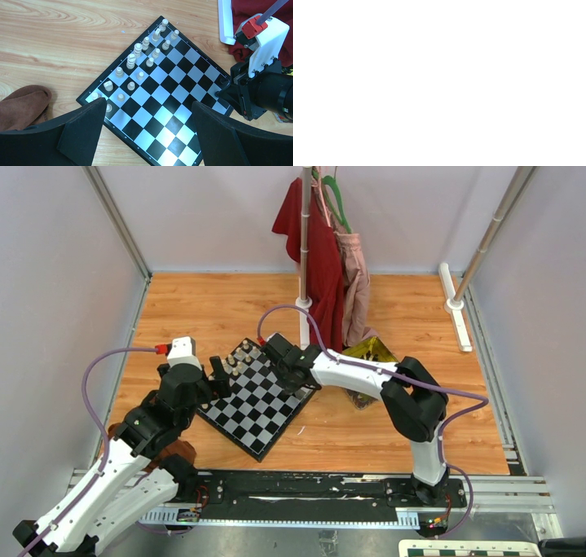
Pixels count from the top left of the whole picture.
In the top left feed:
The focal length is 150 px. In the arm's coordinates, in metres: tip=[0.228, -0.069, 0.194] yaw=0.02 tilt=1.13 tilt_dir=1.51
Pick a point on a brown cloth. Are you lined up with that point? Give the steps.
Brown cloth: pixel (24, 104)
Spot straight below the gripper: (134, 112)
Error right in the image: about -0.197 m
Error up in the image: about 0.007 m
Image right, in the arm's axes = (cos(yaw), sin(yaw)) = (cos(0.02), sin(0.02)) = (1.000, 0.020)
Image up, in the arm's axes = (-sin(yaw), cos(yaw)) = (-0.020, 1.000)
Move = error right * image right + error up * image up = -0.197 * (1.000, 0.020) + 0.007 * (-0.020, 1.000) = (-0.197, 0.003) m
New position = tip + move = (0.228, -0.069) + (-0.197, 0.003) = (0.031, -0.066) m
Length of the move = sqrt((-0.197)^2 + 0.003^2) = 0.197 m
Lined up (within 0.02 m)? 0.197 >= 0.02, so no
